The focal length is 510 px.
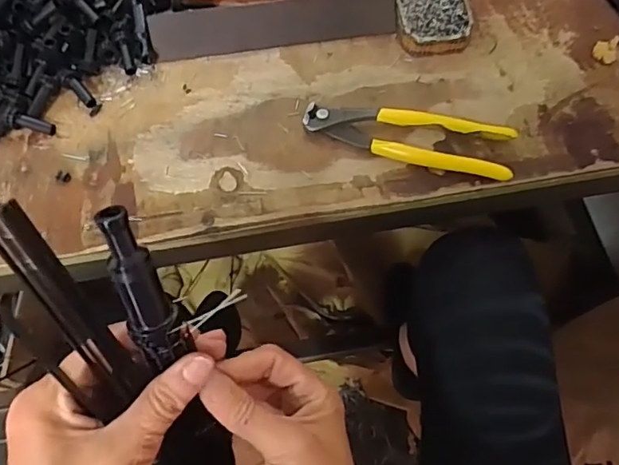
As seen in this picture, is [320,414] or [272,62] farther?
[272,62]

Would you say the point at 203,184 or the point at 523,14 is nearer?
the point at 203,184

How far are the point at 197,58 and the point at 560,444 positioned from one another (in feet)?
1.451

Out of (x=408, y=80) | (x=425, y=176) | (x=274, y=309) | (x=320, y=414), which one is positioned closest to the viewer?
(x=320, y=414)

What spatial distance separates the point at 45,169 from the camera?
418 mm

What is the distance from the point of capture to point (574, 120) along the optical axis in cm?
41.1

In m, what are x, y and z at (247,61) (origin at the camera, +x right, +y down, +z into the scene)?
(-0.055, -0.151, 0.455)

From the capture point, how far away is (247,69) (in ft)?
1.483

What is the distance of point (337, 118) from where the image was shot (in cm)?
41.3

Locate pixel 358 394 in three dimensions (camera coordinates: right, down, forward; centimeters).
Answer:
(9.7, 31.9, 101.2)

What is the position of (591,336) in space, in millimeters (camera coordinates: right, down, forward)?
(354, 131, 640)

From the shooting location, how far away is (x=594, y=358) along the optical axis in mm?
613

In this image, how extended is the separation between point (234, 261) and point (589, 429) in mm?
734

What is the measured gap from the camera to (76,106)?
441 millimetres

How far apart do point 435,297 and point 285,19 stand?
277 mm

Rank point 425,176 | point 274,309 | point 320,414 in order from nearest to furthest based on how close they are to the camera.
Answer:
point 320,414
point 425,176
point 274,309

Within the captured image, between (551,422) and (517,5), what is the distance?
35.9cm

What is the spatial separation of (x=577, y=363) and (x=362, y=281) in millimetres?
389

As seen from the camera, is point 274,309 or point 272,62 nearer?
point 272,62

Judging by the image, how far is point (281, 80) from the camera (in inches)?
17.63

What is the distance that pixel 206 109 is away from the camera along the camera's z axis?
1.435ft

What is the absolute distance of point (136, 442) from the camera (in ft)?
0.770

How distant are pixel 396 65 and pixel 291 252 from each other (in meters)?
0.649
